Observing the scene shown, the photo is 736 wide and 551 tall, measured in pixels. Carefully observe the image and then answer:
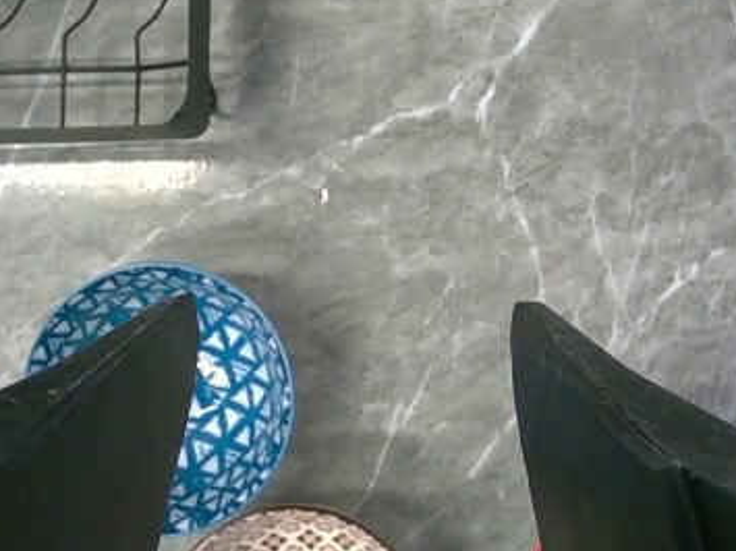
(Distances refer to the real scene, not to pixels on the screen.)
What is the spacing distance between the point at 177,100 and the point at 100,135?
0.143 feet

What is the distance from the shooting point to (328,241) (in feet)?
1.336

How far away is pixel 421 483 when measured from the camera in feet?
1.350

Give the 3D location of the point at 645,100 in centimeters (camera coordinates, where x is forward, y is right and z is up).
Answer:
(40.0, 13.9, 8.8)

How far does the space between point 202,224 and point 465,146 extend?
13.7 centimetres

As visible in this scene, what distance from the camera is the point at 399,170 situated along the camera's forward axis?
40.5 centimetres

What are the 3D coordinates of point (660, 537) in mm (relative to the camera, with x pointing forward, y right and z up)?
(69, 24, -22)

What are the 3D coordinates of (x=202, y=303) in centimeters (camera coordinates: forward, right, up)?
(38.9, -7.8, -1.3)

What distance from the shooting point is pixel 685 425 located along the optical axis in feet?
0.289

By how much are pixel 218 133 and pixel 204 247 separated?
0.189 feet

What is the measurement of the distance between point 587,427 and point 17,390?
68mm

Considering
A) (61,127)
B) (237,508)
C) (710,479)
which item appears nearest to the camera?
(710,479)

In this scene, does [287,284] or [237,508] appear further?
[287,284]

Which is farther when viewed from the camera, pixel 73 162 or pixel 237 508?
pixel 73 162

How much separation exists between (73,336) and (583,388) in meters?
0.314

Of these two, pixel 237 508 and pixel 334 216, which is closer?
pixel 237 508

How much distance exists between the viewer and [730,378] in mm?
405

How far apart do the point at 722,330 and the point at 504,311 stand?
0.356 feet

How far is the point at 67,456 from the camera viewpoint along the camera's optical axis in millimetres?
91

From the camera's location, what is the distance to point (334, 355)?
16.13 inches

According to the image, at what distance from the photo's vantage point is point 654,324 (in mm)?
405

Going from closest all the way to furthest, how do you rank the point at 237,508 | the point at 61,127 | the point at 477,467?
the point at 237,508 → the point at 61,127 → the point at 477,467

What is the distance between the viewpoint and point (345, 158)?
15.95 inches
